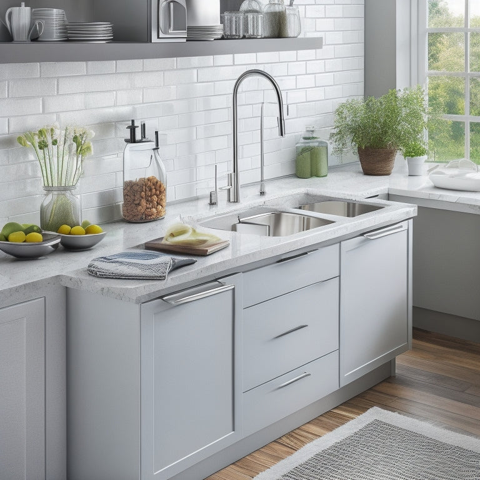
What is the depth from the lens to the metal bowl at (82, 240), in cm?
285.7
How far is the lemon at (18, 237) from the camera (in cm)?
272.3
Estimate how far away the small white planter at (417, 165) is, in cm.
450.8
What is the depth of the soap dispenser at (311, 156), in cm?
433.2
